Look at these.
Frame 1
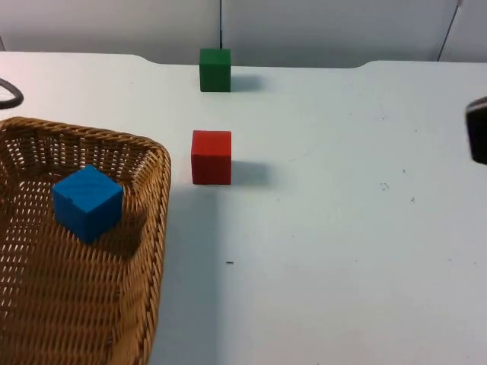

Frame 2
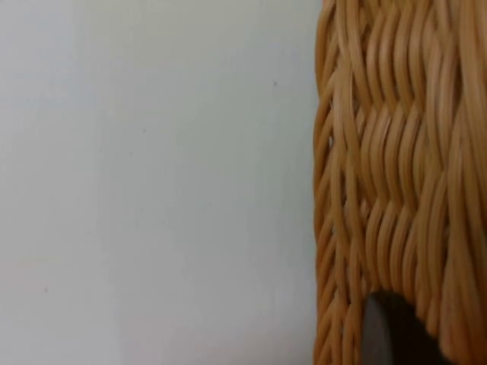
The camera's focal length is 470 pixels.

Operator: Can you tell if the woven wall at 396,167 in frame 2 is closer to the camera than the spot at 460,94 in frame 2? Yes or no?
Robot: No.
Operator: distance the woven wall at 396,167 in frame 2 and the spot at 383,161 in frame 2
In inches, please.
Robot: 0.2
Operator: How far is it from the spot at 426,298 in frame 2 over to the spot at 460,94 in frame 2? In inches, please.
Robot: 1.7
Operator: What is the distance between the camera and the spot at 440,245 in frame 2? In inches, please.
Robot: 3.9
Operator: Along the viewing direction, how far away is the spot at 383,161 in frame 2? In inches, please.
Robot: 4.8
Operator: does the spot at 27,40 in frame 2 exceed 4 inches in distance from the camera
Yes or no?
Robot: Yes.
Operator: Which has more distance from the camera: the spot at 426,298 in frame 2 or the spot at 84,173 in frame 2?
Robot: spot at 84,173 in frame 2
